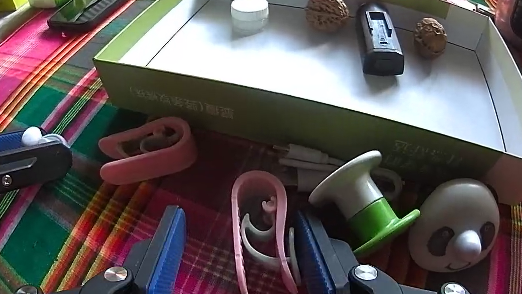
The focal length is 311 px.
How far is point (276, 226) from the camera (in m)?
0.111
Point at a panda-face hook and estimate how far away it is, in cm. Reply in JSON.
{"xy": [458, 226], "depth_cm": 9.3}
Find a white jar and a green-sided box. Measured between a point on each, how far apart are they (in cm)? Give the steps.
White jar: at (249, 14), depth: about 20.2 cm
Green-sided box: at (290, 105), depth: about 12.3 cm
Offset across the image: about 7.3 cm
Depth offset = 20.2 - 12.3 = 7.9 cm
Straight-line distance = sqrt(offset across the image^2 + depth offset^2) = sqrt(7.3^2 + 7.9^2) = 10.8 cm
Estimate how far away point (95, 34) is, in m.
0.245
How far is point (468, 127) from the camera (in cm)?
14.7
